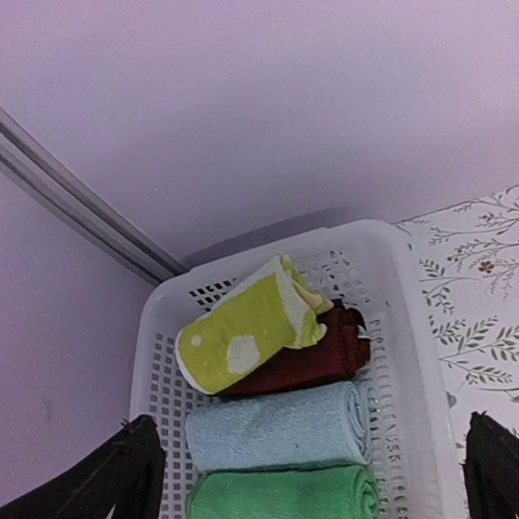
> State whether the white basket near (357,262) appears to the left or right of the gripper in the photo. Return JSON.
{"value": "right"}
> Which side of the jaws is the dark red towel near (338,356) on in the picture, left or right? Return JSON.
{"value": "right"}
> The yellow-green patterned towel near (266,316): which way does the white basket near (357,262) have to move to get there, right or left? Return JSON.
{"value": "left"}
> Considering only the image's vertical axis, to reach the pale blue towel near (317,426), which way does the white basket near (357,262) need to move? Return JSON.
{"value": "down"}
